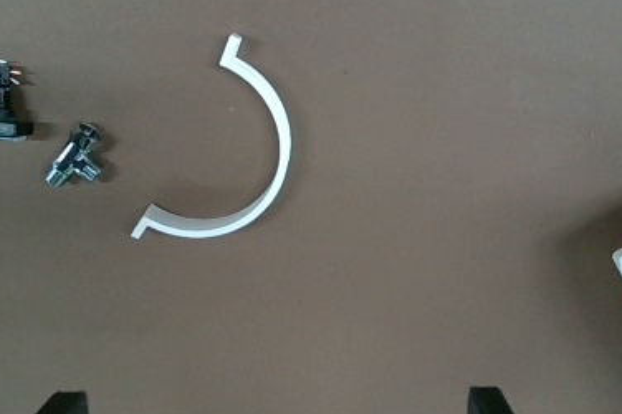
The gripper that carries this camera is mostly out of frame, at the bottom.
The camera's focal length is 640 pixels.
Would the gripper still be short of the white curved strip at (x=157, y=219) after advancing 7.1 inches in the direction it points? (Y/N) Y.
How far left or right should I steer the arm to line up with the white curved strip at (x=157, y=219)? 5.3 inches left.
